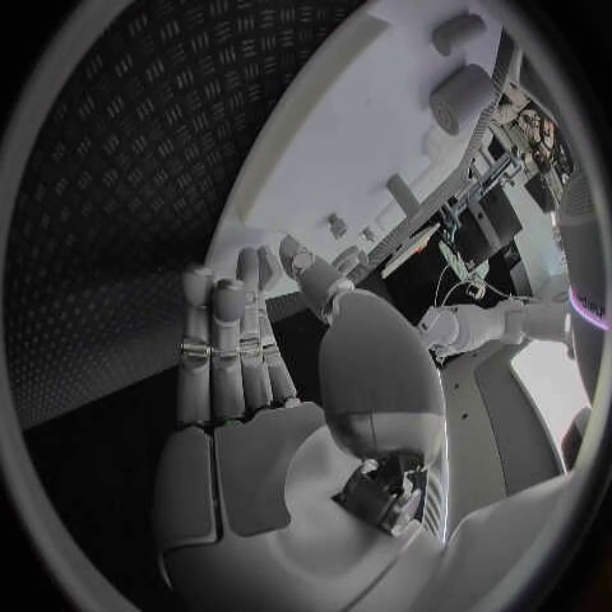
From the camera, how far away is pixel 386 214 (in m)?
0.23

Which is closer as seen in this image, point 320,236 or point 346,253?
point 320,236

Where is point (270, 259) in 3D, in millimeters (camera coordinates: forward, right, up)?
(128, -23, 28)

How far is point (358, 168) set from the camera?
3.82 inches

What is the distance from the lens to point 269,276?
0.12 m

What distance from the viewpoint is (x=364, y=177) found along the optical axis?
0.11 m

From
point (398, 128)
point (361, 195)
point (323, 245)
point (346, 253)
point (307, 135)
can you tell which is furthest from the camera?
point (346, 253)

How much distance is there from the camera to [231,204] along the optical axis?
8.3 centimetres

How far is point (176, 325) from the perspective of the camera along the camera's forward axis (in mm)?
147

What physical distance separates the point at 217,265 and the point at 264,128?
0.08 metres

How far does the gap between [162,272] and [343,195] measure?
0.441ft

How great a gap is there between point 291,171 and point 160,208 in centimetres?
6.8

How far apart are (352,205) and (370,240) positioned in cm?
12.6

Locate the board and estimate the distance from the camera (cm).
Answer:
(344, 142), 7.3 cm

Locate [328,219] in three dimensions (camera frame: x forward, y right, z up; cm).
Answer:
(13.0, 2.2, 5.5)

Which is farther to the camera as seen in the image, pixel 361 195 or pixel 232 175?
pixel 361 195

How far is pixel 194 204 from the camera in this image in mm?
75

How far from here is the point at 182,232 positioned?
8.3 cm
